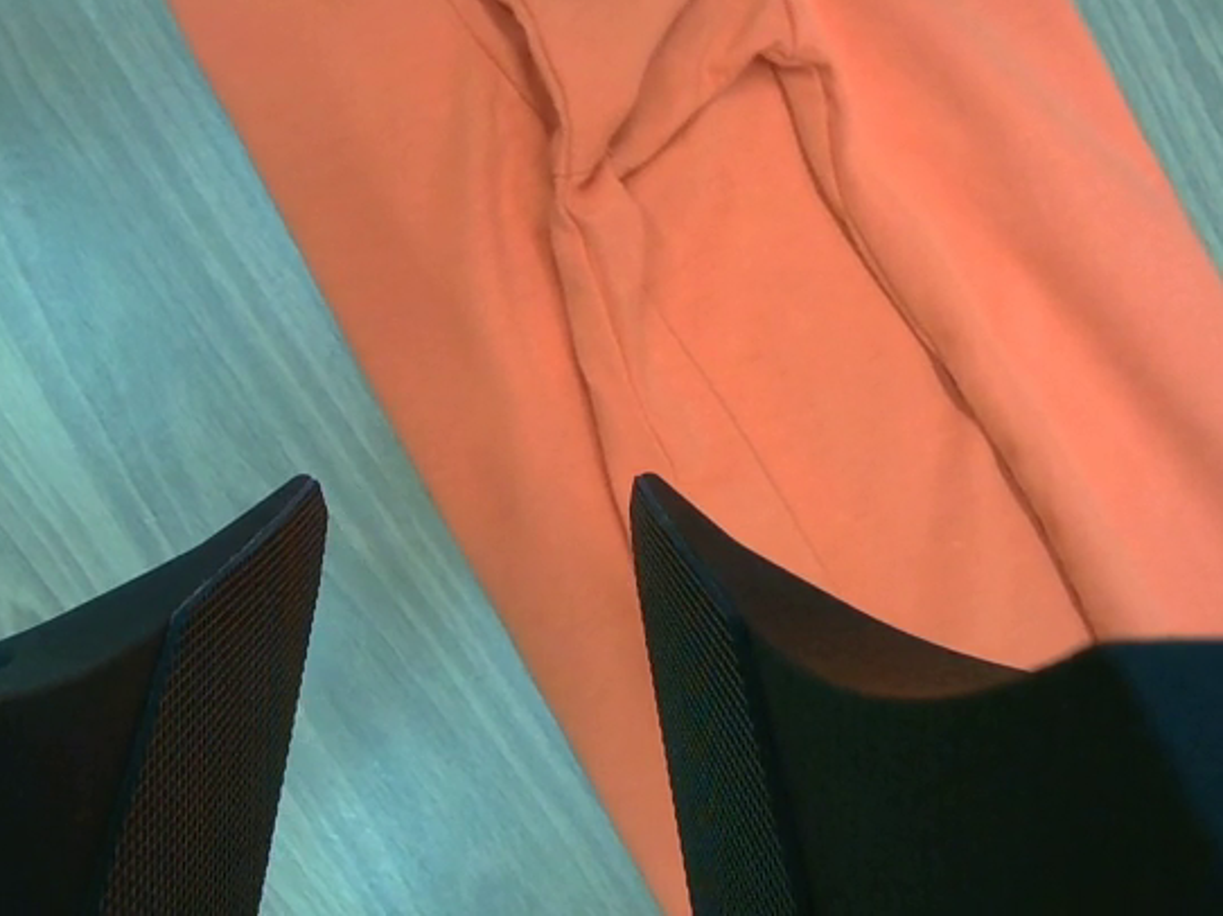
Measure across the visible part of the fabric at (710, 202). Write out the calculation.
Physical size ≈ 23.6 cm
Opposite edges: (373, 382), (1072, 11)
Size in the image = √((1072 - 373)² + (382 - 11)²) = 791 px
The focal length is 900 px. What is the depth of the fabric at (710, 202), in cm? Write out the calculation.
Depth = focal length · physical size / size in the image = 900 · 23.6 / 791 = 26.9 cm
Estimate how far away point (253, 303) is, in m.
0.244
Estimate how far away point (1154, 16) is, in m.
0.270
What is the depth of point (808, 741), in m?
0.063
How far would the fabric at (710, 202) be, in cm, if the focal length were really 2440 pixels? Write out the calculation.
Depth = focal length · physical size / size in the image = 2440 · 23.6 / 791 = 72.8 cm
